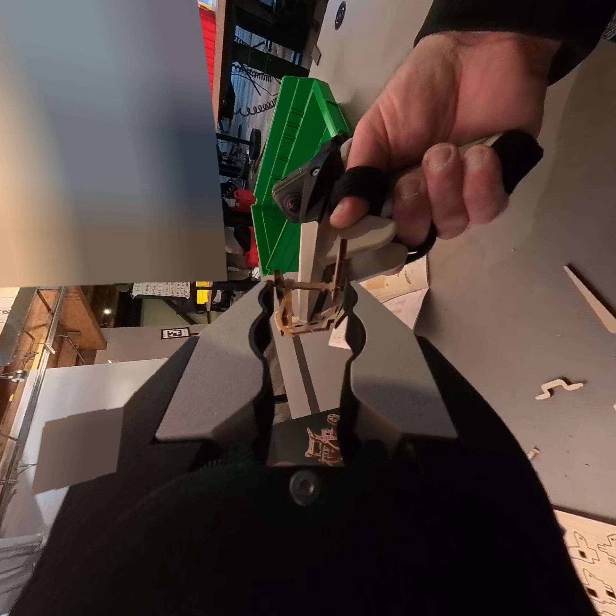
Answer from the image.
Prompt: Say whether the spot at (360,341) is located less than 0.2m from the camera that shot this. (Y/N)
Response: Y.

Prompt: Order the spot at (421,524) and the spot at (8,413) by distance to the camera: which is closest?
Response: The spot at (421,524).

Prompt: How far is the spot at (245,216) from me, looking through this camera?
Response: ~3.493m.

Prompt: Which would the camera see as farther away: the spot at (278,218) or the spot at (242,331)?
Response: The spot at (278,218).

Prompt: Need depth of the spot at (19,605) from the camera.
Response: ~0.040m.

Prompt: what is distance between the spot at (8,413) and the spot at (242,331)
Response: ~5.128m.

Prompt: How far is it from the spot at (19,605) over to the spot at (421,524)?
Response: ~0.064m.

